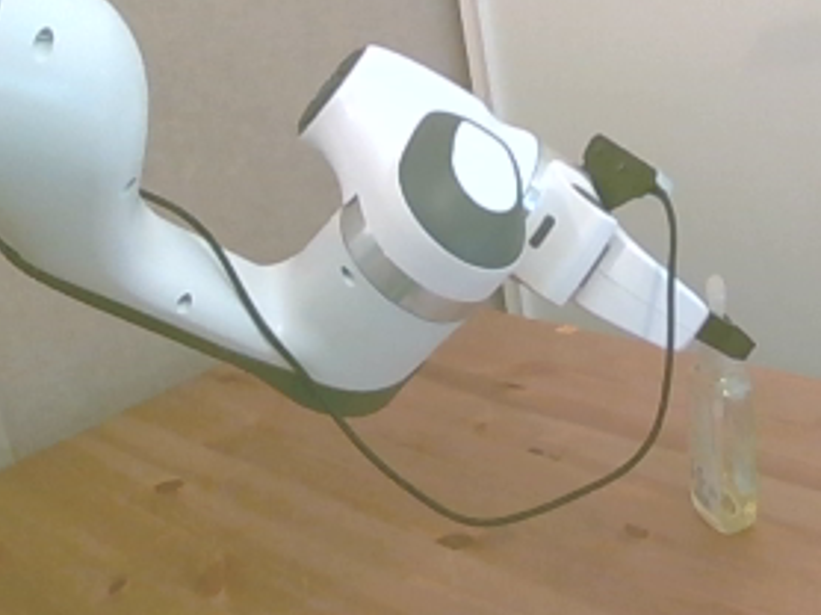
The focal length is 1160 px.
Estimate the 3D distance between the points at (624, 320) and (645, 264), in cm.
3.6
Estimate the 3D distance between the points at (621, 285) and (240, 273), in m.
0.22
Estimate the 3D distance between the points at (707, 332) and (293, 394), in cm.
29.2
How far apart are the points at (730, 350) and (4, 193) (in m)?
0.49
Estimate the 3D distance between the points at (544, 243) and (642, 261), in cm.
6.0
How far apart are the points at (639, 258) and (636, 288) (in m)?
0.02
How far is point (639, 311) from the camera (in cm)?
69.0
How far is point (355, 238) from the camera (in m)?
0.62
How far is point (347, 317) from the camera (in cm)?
62.7
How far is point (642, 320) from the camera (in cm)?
69.1
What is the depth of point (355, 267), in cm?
62.1
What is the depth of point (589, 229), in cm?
68.1
